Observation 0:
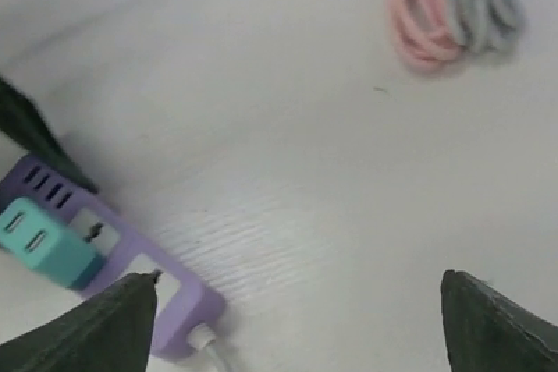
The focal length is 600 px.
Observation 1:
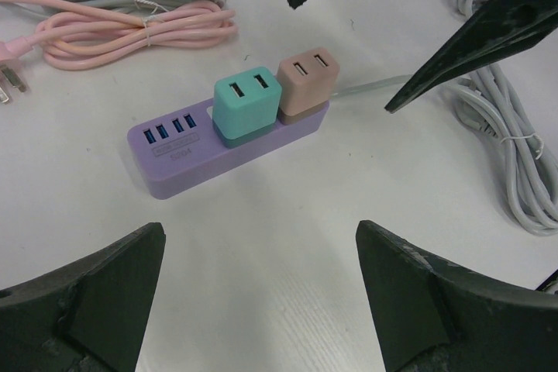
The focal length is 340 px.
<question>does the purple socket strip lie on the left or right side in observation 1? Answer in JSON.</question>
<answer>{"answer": "left"}</answer>
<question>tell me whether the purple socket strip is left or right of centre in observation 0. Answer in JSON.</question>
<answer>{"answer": "left"}</answer>
